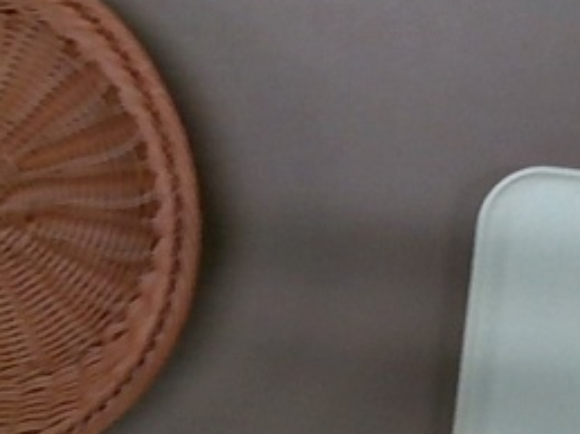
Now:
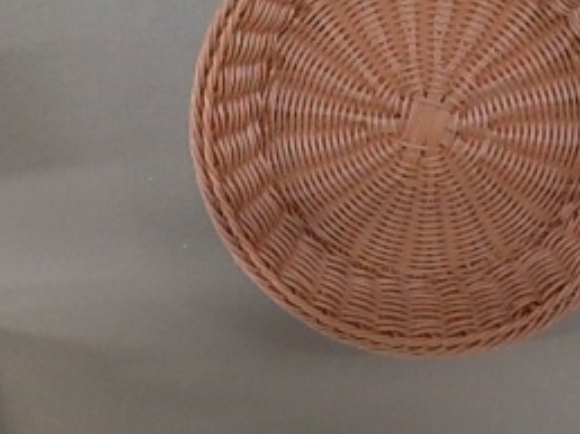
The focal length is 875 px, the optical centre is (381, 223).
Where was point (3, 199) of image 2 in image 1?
out of view
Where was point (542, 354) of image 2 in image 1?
out of view
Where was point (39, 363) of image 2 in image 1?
out of view
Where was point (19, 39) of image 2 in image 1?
out of view
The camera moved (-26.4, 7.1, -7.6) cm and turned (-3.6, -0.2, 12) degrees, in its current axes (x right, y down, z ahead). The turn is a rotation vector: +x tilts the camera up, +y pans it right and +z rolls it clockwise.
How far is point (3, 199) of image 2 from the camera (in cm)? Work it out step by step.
Same point in image 1: out of view, so can't triangulate
Estimated depth ~ 61.3 cm
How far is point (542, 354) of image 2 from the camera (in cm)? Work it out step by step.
Same point in image 1: out of view, so can't triangulate
Estimated depth ~ 62.3 cm
